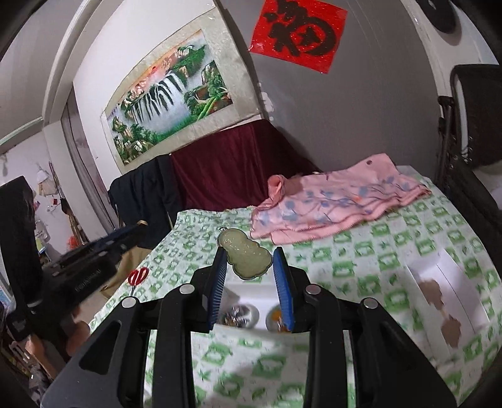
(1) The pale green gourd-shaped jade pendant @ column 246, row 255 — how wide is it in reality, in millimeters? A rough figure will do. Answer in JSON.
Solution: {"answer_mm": 23}
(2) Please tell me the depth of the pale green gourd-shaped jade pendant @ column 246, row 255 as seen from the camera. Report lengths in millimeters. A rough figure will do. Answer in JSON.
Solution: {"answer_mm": 127}
